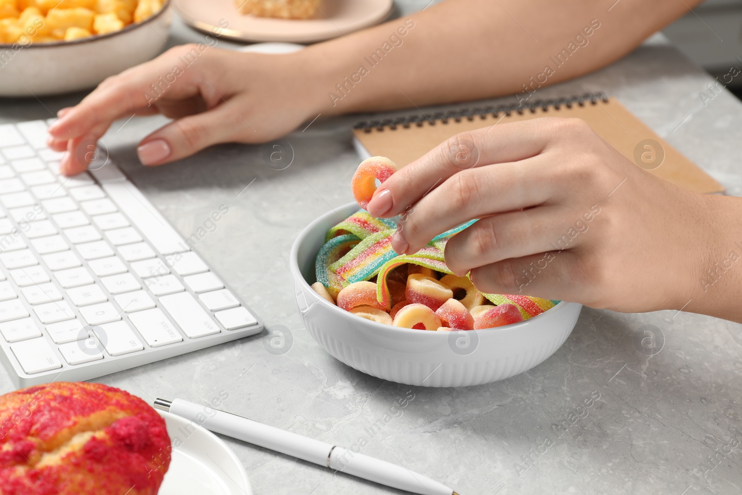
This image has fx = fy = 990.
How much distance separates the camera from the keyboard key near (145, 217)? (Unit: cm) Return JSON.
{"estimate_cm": 50.7}
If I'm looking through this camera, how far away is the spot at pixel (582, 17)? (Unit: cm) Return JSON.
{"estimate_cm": 65.4}
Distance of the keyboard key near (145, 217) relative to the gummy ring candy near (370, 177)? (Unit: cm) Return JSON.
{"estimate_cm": 14.7}
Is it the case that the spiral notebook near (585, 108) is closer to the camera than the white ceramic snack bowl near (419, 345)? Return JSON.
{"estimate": false}
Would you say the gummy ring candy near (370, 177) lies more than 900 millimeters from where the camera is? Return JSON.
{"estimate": false}
